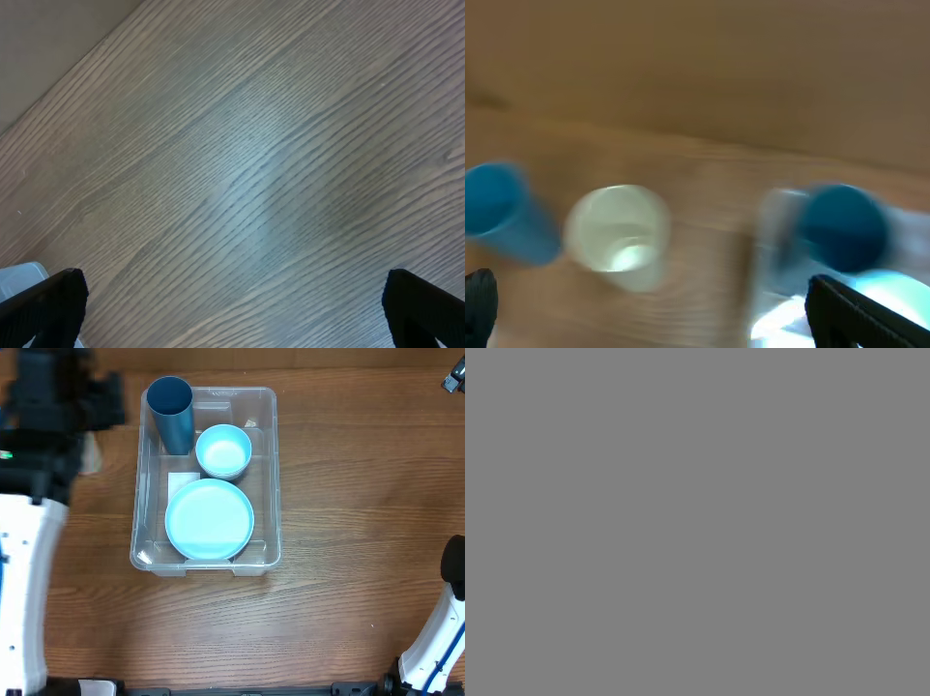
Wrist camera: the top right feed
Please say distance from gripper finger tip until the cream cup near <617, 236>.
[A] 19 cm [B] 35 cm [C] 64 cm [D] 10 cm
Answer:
[B]
